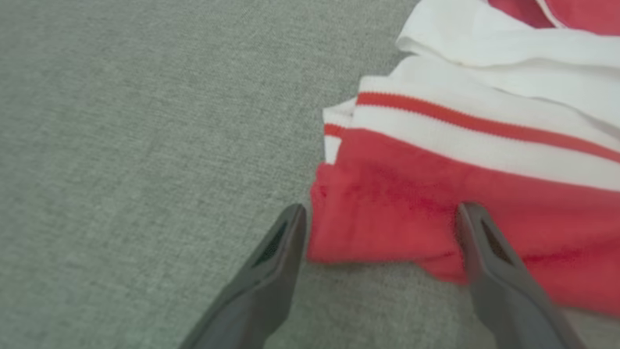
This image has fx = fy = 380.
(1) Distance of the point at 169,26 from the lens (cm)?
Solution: 17.8
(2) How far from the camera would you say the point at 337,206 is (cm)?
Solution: 10.0
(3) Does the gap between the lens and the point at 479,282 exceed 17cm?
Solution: no
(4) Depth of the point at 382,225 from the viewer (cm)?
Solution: 9.8
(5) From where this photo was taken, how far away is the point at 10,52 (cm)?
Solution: 17.5
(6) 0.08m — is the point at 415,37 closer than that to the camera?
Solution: no
